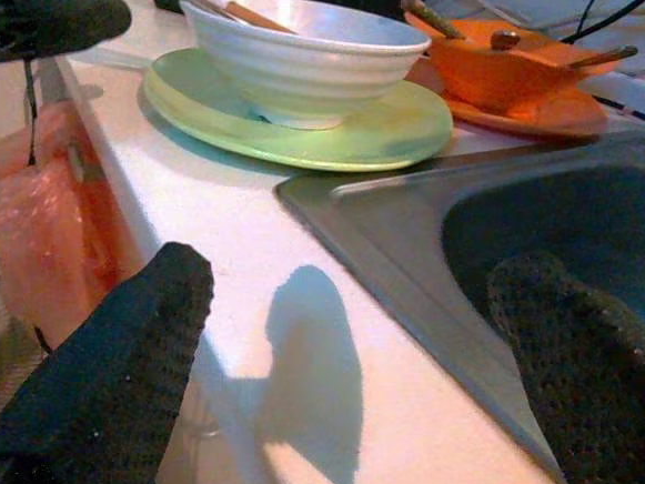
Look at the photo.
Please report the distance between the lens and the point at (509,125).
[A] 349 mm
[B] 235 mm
[A] 349 mm
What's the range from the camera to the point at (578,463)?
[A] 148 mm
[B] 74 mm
[B] 74 mm
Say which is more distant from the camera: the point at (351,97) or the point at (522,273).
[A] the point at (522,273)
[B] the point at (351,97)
[B] the point at (351,97)
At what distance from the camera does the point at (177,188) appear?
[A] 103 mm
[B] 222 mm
[B] 222 mm
